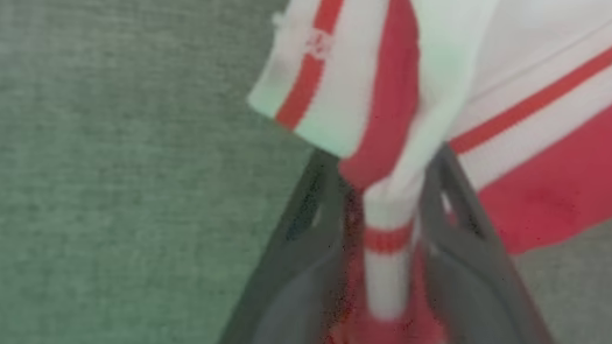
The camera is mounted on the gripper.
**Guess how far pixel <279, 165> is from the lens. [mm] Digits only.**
118

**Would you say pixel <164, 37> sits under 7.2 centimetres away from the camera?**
No.

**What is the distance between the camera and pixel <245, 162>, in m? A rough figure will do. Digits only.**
0.12

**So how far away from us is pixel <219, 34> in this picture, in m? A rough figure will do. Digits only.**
0.11

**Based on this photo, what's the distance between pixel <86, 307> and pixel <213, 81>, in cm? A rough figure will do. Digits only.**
5

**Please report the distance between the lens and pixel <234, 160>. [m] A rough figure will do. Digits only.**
0.12

